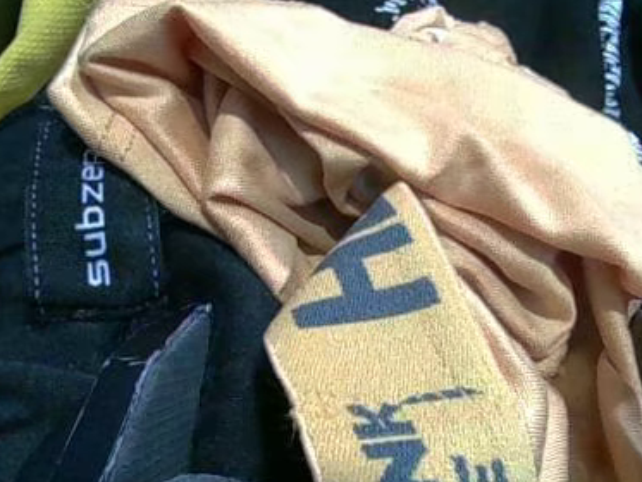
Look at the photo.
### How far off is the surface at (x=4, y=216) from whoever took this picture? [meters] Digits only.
0.122

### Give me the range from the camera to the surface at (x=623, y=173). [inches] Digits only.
5.1

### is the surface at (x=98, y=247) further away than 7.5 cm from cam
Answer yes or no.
Yes

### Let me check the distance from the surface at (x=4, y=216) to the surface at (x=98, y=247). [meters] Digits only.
0.020

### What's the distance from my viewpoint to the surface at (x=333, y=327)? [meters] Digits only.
0.092

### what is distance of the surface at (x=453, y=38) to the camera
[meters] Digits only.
0.162

